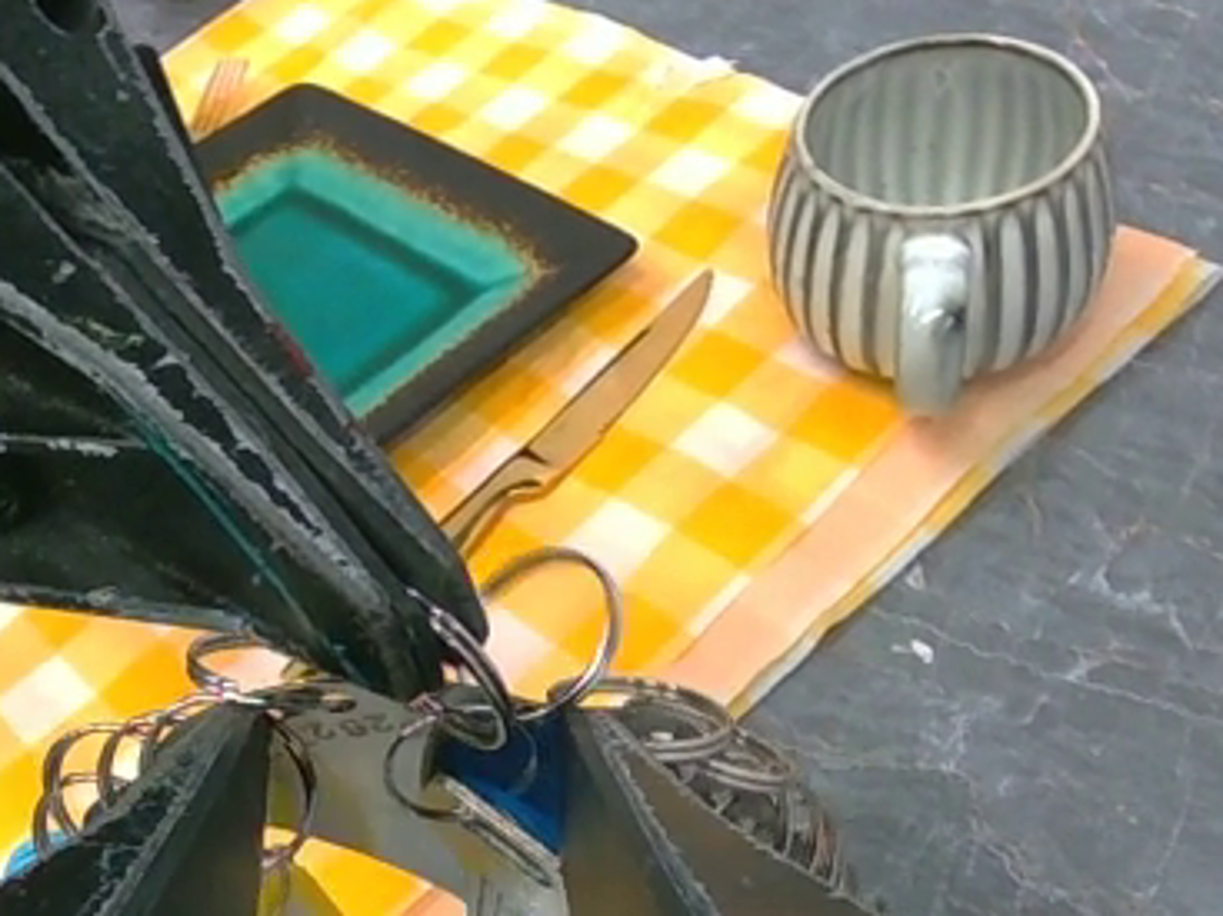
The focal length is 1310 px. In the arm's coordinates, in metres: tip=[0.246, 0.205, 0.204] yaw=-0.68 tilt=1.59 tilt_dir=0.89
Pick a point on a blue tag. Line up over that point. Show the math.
Blue tag: pixel (514, 781)
Where the gripper would land: (425, 771)
Offset right in the picture ~ 0.010 m
Offset up in the picture ~ -0.002 m
Picture right, in the arm's axes = (cos(yaw), sin(yaw)) = (cos(-0.68), sin(-0.68)) = (0.778, -0.629)
Picture up, in the arm's axes = (-sin(yaw), cos(yaw)) = (0.629, 0.778)
Move = offset right * picture right + offset up * picture up = 0.010 * (0.778, -0.629) + (-0.002) * (0.629, 0.778) = (0.007, -0.008) m
Target = tip + move = (0.246, 0.205) + (0.007, -0.008) = (0.253, 0.197) m
Length of the move = sqrt(0.007**2 + (-0.008)**2) = 0.011 m
Lined up before moving (within 0.02 m)? 0.011 < 0.02, so yes
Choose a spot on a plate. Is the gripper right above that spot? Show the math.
Plate: pixel (404, 258)
Where the gripper would land: (425, 771)
Offset right in the picture ~ -0.040 m
Offset up in the picture ~ 0.334 m
Picture right, in the arm's axes = (cos(yaw), sin(yaw)) = (cos(-0.68), sin(-0.68)) = (0.778, -0.629)
Picture up, in the arm's axes = (-sin(yaw), cos(yaw)) = (0.629, 0.778)
Move = offset right * picture right + offset up * picture up = -0.040 * (0.778, -0.629) + 0.334 * (0.629, 0.778) = (0.179, 0.285) m
Target = tip + move = (0.246, 0.205) + (0.179, 0.285) = (0.425, 0.490) m
Length of the move = sqrt(0.179**2 + 0.285**2) = 0.337 m
Lined up (within 0.02 m)? 0.337 >= 0.02, so no
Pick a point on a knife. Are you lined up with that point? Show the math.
Knife: pixel (581, 424)
Where the gripper would land: (425, 771)
Offset right in the picture ~ 0.017 m
Offset up in the picture ~ 0.238 m
Picture right, in the arm's axes = (cos(yaw), sin(yaw)) = (cos(-0.68), sin(-0.68)) = (0.778, -0.629)
Picture up, in the arm's axes = (-sin(yaw), cos(yaw)) = (0.629, 0.778)
Move = offset right * picture right + offset up * picture up = 0.017 * (0.778, -0.629) + 0.238 * (0.629, 0.778) = (0.163, 0.174) m
Target = tip + move = (0.246, 0.205) + (0.163, 0.174) = (0.409, 0.379) m
Length of the move = sqrt(0.163**2 + 0.174**2) = 0.238 m
Lined up (within 0.02 m)? 0.238 >= 0.02, so no
